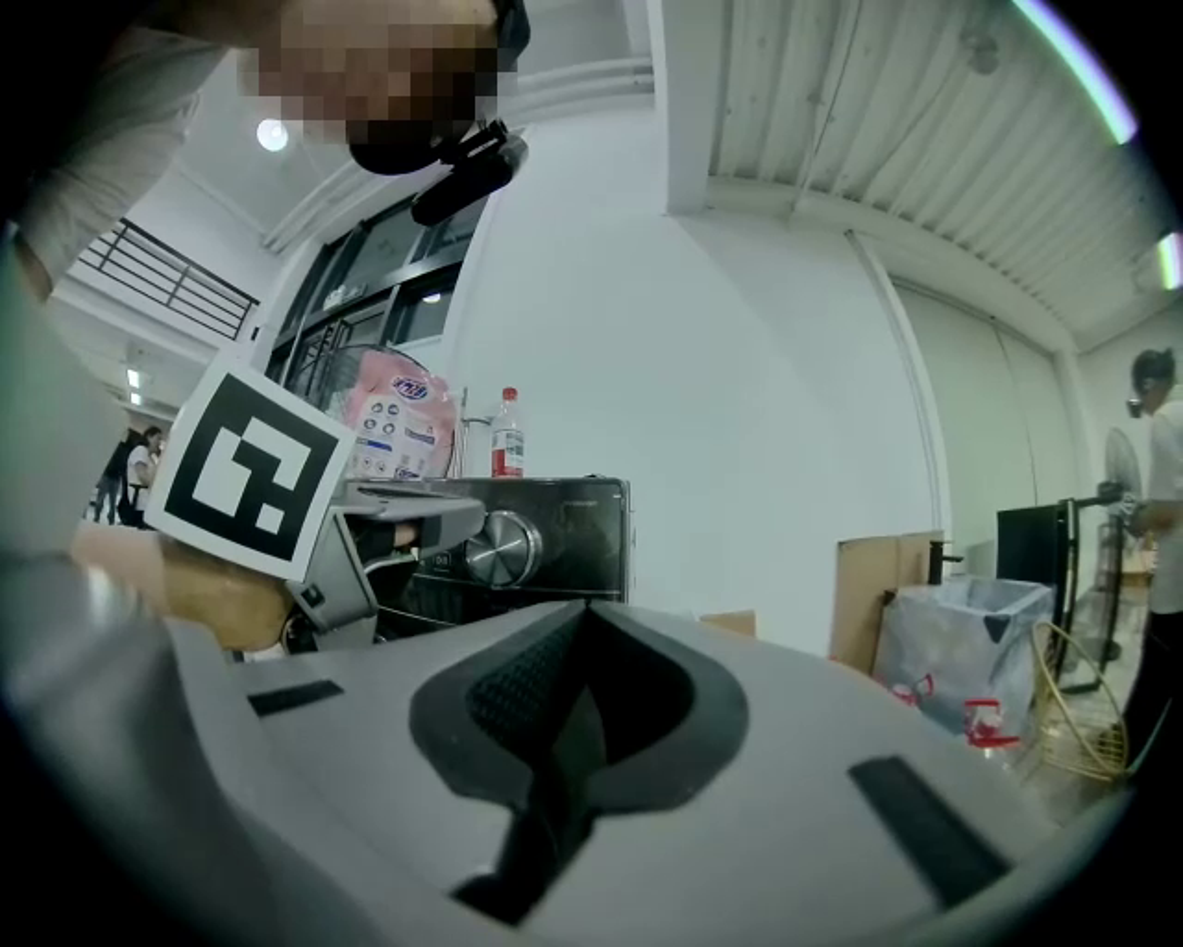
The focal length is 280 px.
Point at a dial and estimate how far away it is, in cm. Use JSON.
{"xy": [503, 546], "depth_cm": 21.8}
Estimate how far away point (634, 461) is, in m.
1.010
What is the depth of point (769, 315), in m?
1.004
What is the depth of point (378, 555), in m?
0.126
